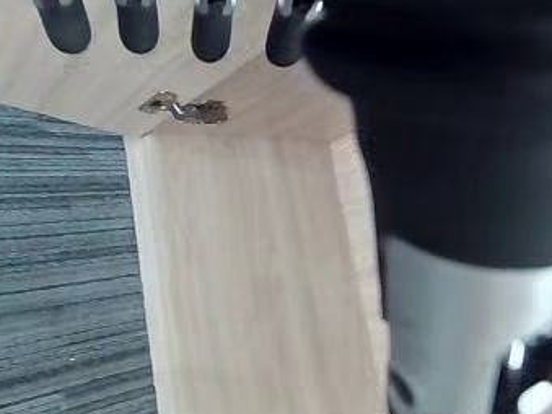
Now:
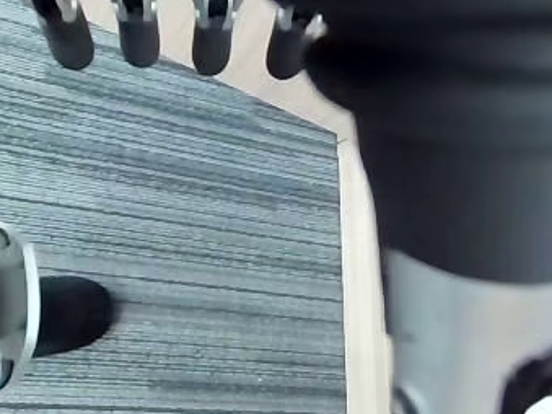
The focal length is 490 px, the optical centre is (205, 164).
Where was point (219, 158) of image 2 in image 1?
[6, 170]
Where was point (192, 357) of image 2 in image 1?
[7, 359]
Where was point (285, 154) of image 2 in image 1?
[74, 153]
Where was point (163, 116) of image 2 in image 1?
out of view
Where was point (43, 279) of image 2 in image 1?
out of view
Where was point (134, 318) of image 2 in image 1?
out of view
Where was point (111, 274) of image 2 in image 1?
out of view
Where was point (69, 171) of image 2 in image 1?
out of view
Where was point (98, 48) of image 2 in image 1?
out of view
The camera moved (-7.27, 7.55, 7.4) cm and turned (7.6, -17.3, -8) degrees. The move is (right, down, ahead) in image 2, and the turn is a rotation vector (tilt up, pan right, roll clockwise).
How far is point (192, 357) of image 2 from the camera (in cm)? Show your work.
Same point in image 1: (7, 359)
Lens distortion: small
With the camera's turn undone = (7, 359) rotated by (-7.6, 17.3, 8) degrees = (130, 400)
Parallax in x = 130 - 192 = -62 px
Pixels from centre = 130 - 205 = -75 px
Depth = (focal length * move right - pixels from centre * move ahead) / parallax = (490 * (-7.27) - (-75) * 7.4) / (-62) = (-3562.3 - (-555)) / (-62) = -3007.3 / (-62) = 48.5 cm
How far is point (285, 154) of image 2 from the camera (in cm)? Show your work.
Same point in image 1: (74, 153)
Lens distortion: small
With the camera's turn undone = (74, 153) rotated by (-7.6, 17.3, 8) degrees = (223, 210)
Parallax in x = 223 - 285 = -62 px
Pixels from centre = 223 - 205 = 18 px
Depth = (focal length * move right - pixels from centre * move ahead) / parallax = (490 * (-7.27) - 18 * 7.4) / (-62) = (-3562.3 - 133.2) / (-62) = -3695.5 / (-62) = 59.6 cm
